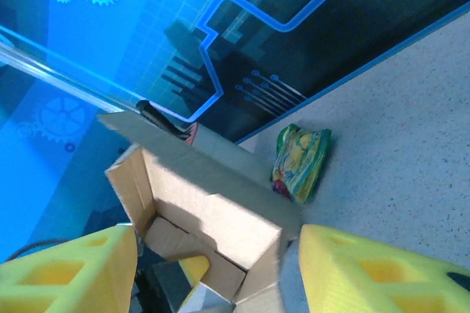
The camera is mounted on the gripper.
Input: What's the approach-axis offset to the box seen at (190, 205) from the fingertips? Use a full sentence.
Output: The approach depth from the fingertips to the box seen at (190, 205) is about 21.2 centimeters.
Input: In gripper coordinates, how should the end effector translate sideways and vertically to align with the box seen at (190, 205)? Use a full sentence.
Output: To center the box seen at (190, 205) on the tool axis, the gripper moves 2.7 centimeters to the left and 16.9 centimeters down.
